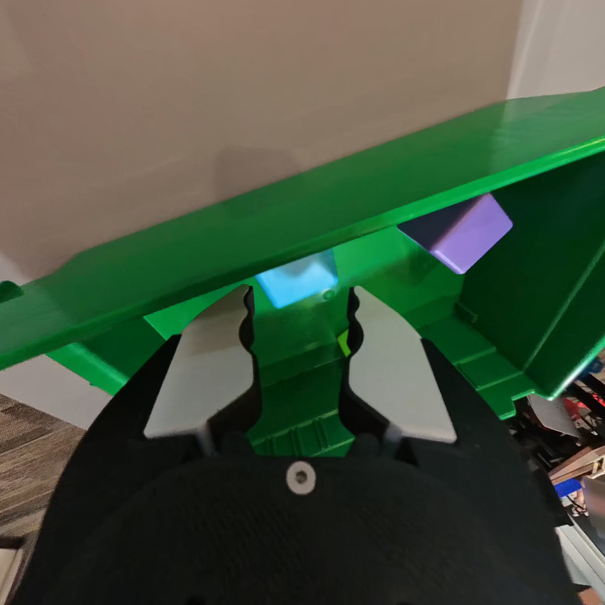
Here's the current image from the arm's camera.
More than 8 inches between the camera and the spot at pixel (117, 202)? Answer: No
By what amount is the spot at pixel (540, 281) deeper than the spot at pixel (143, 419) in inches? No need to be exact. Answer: About 4 inches
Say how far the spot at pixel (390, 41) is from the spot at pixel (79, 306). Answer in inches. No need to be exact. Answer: About 7 inches
